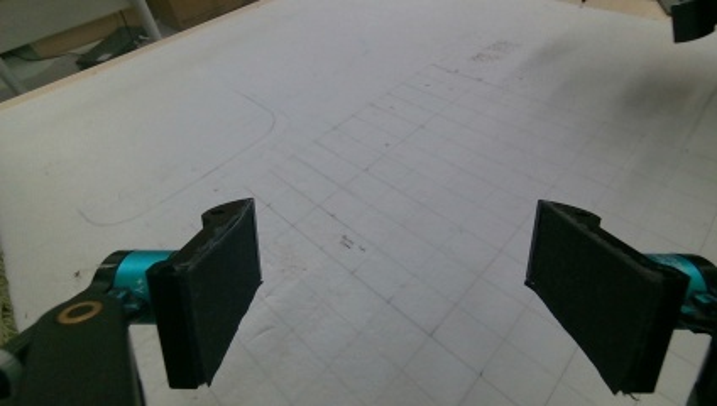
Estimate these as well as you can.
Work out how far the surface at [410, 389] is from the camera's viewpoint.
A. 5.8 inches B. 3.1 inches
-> A. 5.8 inches
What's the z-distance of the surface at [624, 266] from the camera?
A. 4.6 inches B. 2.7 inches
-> B. 2.7 inches
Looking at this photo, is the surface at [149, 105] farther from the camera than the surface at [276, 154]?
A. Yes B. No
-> A. Yes
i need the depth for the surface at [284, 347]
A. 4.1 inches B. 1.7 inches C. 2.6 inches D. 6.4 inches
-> D. 6.4 inches
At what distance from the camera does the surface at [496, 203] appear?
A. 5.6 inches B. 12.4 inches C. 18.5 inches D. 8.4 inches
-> D. 8.4 inches
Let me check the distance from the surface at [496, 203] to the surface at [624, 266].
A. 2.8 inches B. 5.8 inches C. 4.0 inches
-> B. 5.8 inches
